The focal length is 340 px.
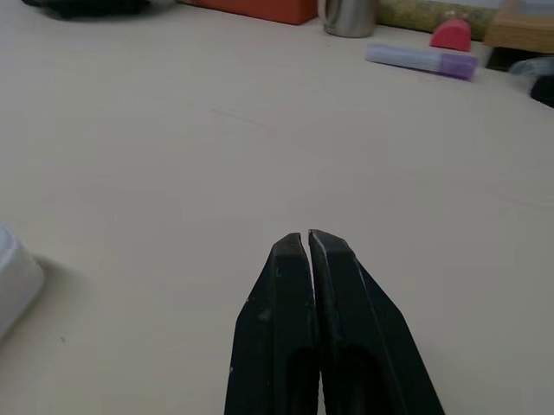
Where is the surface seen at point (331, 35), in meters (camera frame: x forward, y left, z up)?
(0.468, -0.081, 0.238)

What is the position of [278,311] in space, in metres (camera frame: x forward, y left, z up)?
(0.065, -0.001, -0.020)

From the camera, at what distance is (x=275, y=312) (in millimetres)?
65

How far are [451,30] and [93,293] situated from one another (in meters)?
0.505

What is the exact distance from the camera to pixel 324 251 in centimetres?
8.0

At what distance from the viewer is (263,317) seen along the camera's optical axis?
6.6 centimetres

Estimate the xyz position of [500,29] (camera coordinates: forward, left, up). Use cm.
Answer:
(36.6, -24.8, 19.4)

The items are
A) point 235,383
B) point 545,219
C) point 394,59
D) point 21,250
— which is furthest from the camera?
point 394,59

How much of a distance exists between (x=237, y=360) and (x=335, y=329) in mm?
18

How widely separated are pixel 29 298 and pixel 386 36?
52.2 centimetres

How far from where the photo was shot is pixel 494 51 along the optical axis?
39.8cm

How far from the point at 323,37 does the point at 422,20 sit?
165 mm

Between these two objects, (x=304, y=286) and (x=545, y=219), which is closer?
(x=304, y=286)

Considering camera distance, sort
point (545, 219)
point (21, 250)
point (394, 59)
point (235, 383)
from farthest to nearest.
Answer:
point (394, 59)
point (545, 219)
point (21, 250)
point (235, 383)

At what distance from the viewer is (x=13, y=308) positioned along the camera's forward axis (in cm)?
12.6

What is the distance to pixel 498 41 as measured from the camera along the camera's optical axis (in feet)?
1.218

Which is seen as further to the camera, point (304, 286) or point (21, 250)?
point (21, 250)

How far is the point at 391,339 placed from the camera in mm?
62

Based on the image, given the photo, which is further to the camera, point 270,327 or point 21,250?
point 21,250

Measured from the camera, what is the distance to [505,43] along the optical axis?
368mm

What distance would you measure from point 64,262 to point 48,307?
0.023 m

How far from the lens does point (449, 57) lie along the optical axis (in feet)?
1.202

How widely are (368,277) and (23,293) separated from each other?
0.131 meters
